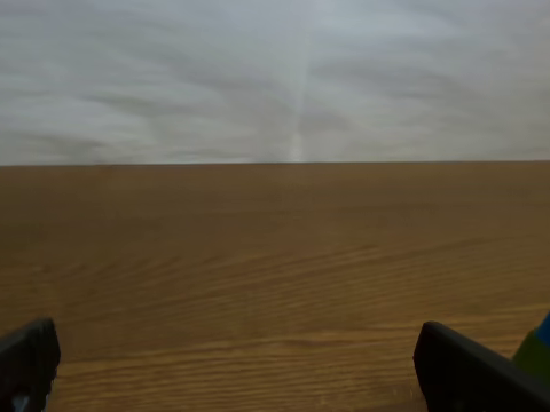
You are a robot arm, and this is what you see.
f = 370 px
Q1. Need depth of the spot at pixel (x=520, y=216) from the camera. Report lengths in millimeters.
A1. That's 612mm.

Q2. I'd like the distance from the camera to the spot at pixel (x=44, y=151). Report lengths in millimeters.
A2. It's roughly 550mm from the lens.

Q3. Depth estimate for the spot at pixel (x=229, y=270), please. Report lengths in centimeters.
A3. Estimated at 39.8cm.

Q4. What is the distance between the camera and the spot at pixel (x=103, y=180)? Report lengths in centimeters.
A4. The camera is 54.1cm from the spot at pixel (x=103, y=180).

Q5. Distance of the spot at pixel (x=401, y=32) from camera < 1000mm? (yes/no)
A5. Yes

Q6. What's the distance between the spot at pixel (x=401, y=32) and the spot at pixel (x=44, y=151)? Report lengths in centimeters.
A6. Just about 61.0cm.

